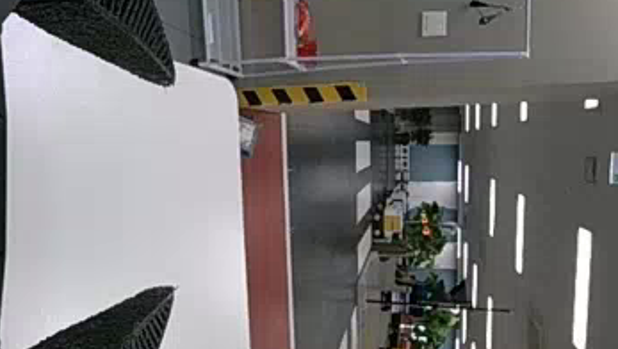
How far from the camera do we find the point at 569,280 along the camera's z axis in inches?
159.00

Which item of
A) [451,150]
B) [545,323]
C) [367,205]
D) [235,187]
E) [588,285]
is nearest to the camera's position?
[235,187]

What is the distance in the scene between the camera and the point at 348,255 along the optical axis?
240.08 inches

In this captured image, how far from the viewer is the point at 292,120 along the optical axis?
11.507 ft

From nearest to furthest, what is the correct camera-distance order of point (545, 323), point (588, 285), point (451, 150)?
point (588, 285) < point (545, 323) < point (451, 150)

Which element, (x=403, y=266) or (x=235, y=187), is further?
(x=403, y=266)

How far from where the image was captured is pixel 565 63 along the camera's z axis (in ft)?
6.014

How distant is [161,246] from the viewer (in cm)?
48.6

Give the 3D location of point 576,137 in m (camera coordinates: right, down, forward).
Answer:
(2.832, -0.389, 3.917)

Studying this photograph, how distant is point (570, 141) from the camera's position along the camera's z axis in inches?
159.81

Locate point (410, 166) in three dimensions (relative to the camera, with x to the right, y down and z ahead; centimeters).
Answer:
(312.0, -24.2, 1166.1)

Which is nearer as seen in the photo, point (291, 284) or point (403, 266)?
point (291, 284)

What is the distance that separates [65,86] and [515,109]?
7.192m

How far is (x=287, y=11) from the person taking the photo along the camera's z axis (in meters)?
1.886

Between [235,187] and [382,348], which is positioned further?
[382,348]

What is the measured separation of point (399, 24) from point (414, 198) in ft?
32.944

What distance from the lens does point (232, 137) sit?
2.036 feet

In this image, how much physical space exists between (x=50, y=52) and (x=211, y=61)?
1.713 metres

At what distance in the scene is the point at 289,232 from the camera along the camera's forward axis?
335.5 centimetres

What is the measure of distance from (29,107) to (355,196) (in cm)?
653.3

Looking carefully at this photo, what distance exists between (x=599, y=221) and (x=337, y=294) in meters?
3.210

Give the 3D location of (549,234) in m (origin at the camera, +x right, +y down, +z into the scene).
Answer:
(3.067, 0.759, 4.704)

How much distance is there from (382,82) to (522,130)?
4.939 metres
